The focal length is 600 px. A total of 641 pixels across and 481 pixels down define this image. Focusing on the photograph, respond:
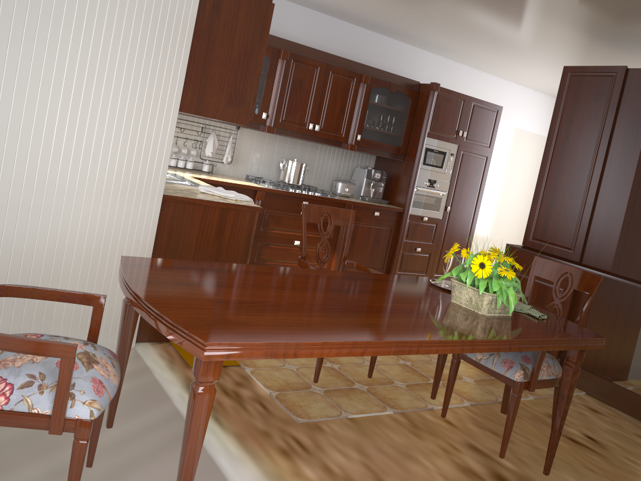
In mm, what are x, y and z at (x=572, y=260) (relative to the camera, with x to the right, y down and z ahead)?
(1798, 143, 4272)

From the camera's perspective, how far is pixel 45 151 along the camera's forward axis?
2.38 metres

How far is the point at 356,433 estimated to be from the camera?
2.77m

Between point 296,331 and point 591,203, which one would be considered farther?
point 591,203

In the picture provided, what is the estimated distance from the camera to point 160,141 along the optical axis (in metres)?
2.97

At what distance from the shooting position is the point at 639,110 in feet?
12.9

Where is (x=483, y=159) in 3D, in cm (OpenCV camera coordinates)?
(170, -84, 616)

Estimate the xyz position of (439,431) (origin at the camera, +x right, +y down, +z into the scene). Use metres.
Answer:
(0.58, 0.92, 2.98)

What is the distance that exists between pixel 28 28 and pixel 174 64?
0.83m

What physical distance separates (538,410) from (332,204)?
8.07 ft

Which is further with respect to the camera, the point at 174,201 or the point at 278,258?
the point at 278,258

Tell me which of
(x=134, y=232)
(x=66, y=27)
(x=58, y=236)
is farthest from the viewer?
(x=134, y=232)

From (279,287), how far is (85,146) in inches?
47.6

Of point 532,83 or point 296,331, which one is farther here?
point 532,83

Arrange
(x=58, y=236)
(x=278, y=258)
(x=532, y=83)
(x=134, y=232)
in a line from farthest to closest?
(x=532, y=83) → (x=278, y=258) → (x=134, y=232) → (x=58, y=236)

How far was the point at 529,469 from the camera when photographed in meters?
2.79

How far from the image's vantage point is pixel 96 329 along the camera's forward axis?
5.65ft

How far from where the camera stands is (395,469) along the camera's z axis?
2539 millimetres

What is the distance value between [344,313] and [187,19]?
6.14 ft

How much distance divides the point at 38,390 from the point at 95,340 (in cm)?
33

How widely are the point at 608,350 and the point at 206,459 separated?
3133mm

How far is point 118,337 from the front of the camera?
76.4 inches

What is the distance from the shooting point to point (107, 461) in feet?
7.15
